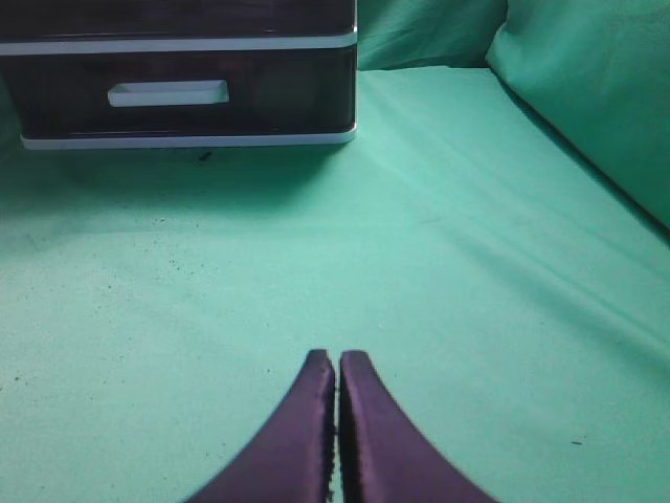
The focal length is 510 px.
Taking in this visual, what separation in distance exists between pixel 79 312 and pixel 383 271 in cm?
18.3

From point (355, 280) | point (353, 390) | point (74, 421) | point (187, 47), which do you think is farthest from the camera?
point (187, 47)

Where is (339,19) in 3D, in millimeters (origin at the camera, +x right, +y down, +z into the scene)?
(2, -166, 404)

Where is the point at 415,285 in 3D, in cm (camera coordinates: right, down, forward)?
(4.8, 3.3, 31.7)

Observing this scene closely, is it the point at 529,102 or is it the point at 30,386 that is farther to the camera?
the point at 529,102

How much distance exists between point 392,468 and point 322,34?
38.7 cm

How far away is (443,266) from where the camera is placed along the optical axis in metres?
0.33

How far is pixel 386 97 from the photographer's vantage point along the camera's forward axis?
21.41 inches

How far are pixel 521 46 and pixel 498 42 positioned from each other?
2.10 inches

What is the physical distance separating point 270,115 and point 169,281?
18.8cm

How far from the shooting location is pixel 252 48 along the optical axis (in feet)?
1.35

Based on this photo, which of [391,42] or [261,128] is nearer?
[261,128]

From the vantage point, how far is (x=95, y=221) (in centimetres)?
37.3

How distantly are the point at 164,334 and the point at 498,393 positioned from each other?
0.18 metres

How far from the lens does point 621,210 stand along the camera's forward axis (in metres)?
0.38

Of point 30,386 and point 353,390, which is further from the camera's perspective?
point 30,386

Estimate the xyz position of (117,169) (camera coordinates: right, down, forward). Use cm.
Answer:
(-18.3, -5.3, 43.2)

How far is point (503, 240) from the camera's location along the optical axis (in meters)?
0.35

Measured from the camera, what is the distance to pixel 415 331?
287 mm

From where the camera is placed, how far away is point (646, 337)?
282 millimetres

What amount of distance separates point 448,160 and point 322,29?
148 millimetres

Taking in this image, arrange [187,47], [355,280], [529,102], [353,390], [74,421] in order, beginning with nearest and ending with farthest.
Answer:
[353,390], [74,421], [355,280], [187,47], [529,102]

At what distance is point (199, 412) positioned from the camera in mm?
248
